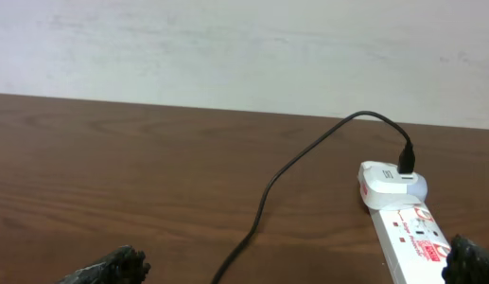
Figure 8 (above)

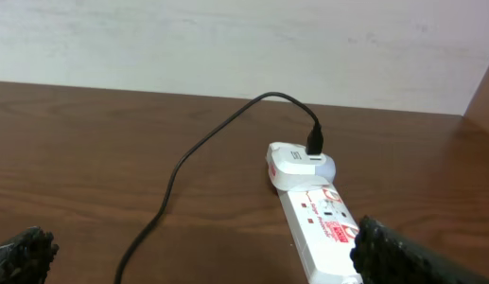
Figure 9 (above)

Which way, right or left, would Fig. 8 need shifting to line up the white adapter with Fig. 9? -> Left
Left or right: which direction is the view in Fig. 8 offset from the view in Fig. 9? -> Left
